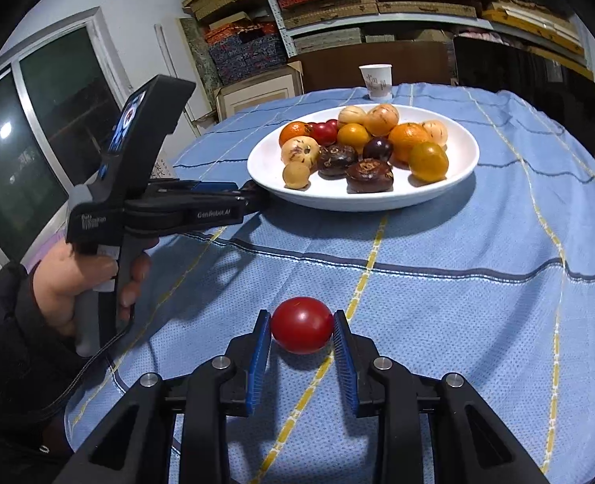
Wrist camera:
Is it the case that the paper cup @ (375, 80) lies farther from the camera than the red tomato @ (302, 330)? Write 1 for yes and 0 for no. 1
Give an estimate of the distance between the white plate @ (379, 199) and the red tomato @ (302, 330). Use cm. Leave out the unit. 10.1
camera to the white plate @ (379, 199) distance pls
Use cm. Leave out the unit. 15.7
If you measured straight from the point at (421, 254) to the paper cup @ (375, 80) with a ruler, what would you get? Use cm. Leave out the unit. 45.5
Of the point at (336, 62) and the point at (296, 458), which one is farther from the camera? point at (336, 62)
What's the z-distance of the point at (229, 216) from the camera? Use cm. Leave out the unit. 15.9
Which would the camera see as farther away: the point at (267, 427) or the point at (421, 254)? point at (421, 254)
